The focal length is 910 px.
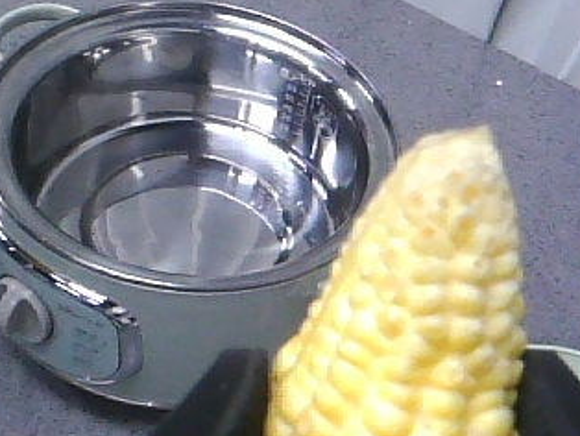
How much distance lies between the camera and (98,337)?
478mm

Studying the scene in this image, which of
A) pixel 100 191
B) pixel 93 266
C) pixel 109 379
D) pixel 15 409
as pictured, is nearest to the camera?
pixel 93 266

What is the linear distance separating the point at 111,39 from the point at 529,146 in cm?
37.1

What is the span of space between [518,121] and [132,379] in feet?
1.443

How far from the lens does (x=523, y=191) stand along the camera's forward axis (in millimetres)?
730

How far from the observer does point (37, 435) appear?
542 millimetres

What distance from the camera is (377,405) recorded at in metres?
0.106

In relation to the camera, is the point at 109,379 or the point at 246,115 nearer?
the point at 109,379

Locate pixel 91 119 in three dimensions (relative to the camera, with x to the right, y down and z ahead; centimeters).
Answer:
(-12.8, -6.5, 60.8)

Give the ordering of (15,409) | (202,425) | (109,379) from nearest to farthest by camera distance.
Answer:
(202,425) < (109,379) < (15,409)

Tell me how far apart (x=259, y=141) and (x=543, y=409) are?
53.4 centimetres

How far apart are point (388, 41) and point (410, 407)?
2.484 ft

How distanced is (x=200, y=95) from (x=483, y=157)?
52.8 cm

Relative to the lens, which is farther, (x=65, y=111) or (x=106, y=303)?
(x=65, y=111)

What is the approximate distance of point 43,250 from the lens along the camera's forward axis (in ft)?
1.531

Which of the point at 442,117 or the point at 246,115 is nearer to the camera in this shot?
the point at 246,115

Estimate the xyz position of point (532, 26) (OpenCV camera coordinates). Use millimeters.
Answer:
(230, -183, 840)

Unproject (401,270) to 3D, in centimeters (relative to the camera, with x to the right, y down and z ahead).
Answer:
(1.3, 0.6, 10.8)

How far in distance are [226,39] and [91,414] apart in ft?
0.812

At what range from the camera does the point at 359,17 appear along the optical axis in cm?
85.4

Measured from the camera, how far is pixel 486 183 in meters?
0.107

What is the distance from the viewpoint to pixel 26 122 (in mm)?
545

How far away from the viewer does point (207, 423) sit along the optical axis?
0.311 ft
